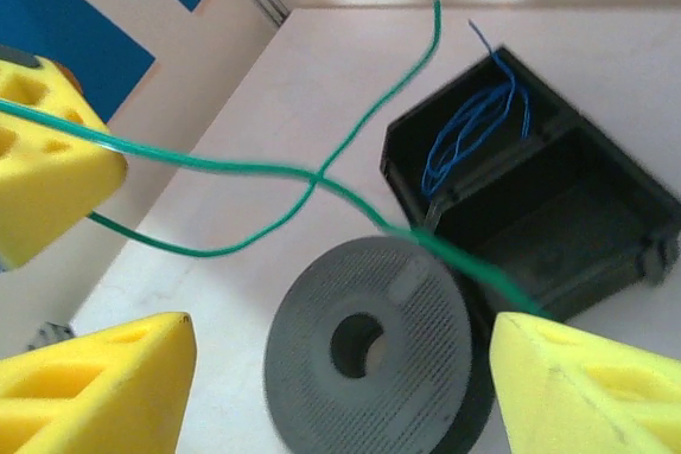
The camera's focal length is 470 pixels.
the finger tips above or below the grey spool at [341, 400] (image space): above
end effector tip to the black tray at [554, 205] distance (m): 0.389
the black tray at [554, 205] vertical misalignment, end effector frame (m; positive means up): -0.150
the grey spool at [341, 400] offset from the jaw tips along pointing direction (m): 0.183
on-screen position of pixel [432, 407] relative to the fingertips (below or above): below
